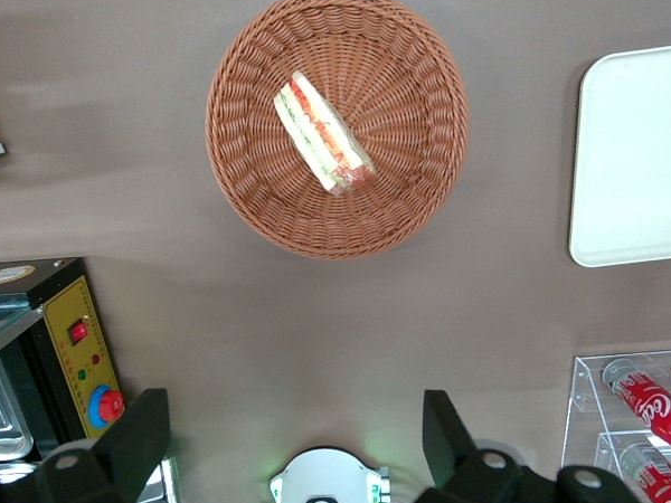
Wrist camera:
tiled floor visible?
No
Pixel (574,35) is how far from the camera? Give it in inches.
Roughly 19.7 in
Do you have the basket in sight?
Yes
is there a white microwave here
No
